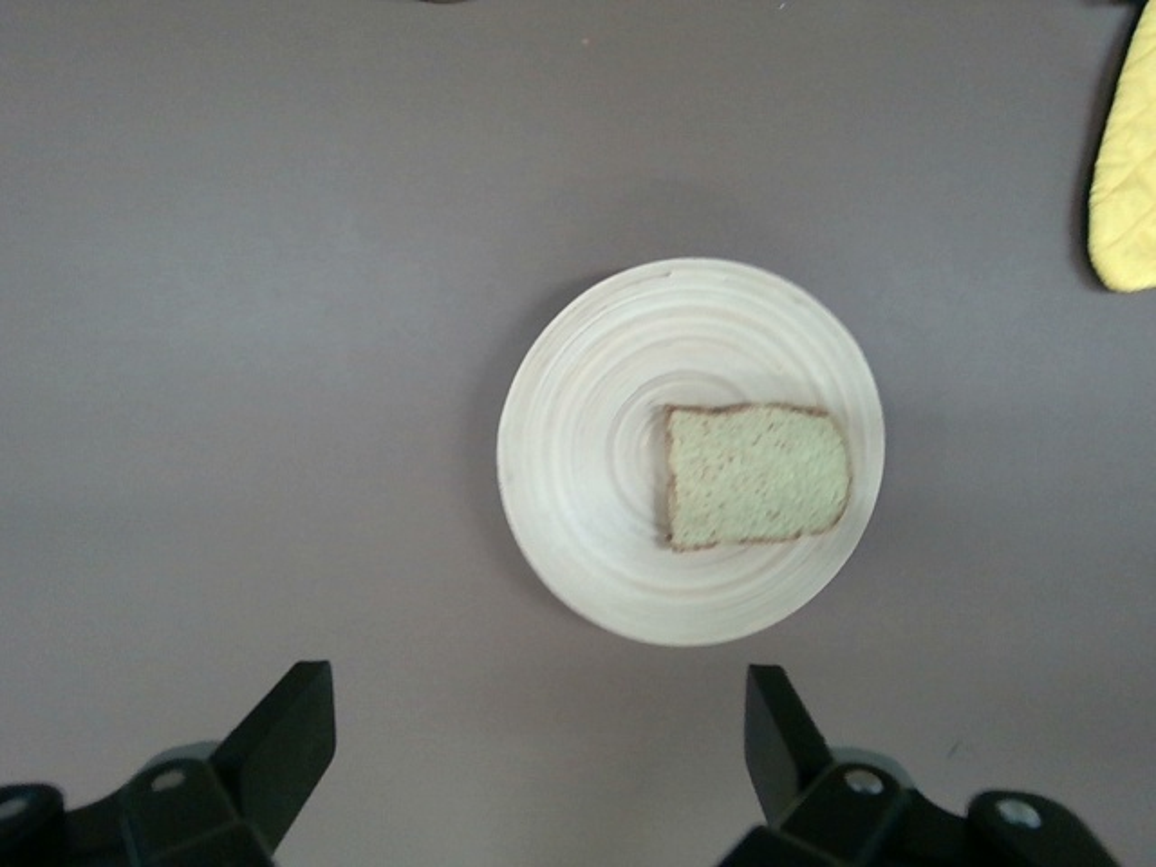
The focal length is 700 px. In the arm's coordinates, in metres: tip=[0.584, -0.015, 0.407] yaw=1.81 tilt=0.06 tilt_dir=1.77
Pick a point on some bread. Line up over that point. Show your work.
Bread: pixel (761, 470)
Where the gripper would land: (539, 477)
Gap right in the picture ≈ 0.173 m
Gap up in the picture ≈ 0.002 m
Picture right, in the arm's axes = (cos(yaw), sin(yaw)) = (cos(1.81), sin(1.81)) = (-0.237, 0.972)
Picture up, in the arm's axes = (-sin(yaw), cos(yaw)) = (-0.972, -0.237)
Move = gap right * picture right + gap up * picture up = 0.173 * (-0.237, 0.972) + 0.002 * (-0.972, -0.237) = (-0.043, 0.168) m
New position = tip + move = (0.584, -0.015) + (-0.043, 0.168) = (0.541, 0.153) m
Length of the move = sqrt((-0.043)^2 + 0.168^2) = 0.173 m
Lined up to begin with (within 0.02 m)? 0.173 >= 0.02, so no
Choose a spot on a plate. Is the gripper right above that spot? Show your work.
Plate: pixel (699, 333)
Where the gripper would land: (539, 477)
Gap right in the picture ≈ 0.128 m
Gap up in the picture ≈ 0.110 m
Picture right, in the arm's axes = (cos(yaw), sin(yaw)) = (cos(1.81), sin(1.81)) = (-0.237, 0.972)
Picture up, in the arm's axes = (-sin(yaw), cos(yaw)) = (-0.972, -0.237)
Move = gap right * picture right + gap up * picture up = 0.128 * (-0.237, 0.972) + 0.110 * (-0.972, -0.237) = (-0.137, 0.098) m
New position = tip + move = (0.584, -0.015) + (-0.137, 0.098) = (0.447, 0.083) m
Length of the move = sqrt((-0.137)^2 + 0.098^2) = 0.168 m
Lined up (within 0.02 m)? 0.168 >= 0.02, so no
